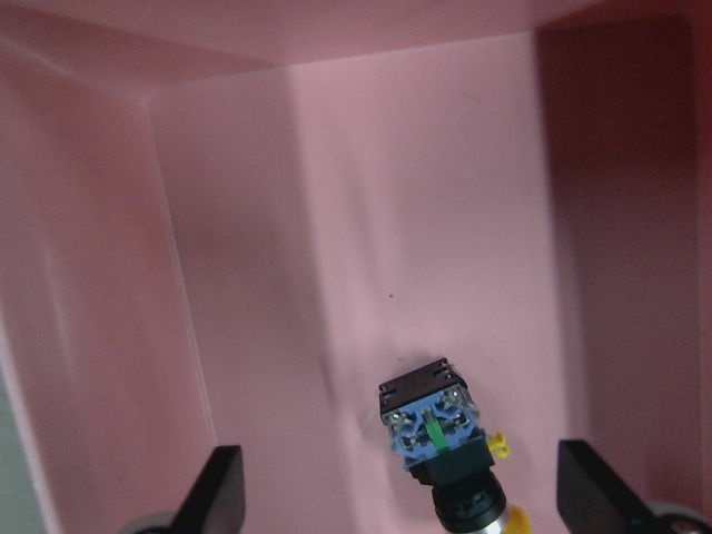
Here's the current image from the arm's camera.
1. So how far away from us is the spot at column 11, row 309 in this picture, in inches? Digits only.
4.8
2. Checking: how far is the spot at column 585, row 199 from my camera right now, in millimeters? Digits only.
211
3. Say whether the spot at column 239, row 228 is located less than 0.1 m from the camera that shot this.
nope
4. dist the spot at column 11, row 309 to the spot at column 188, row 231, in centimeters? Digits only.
9.2
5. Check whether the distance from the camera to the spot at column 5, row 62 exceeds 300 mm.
nope
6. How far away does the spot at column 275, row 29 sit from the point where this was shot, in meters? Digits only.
0.161
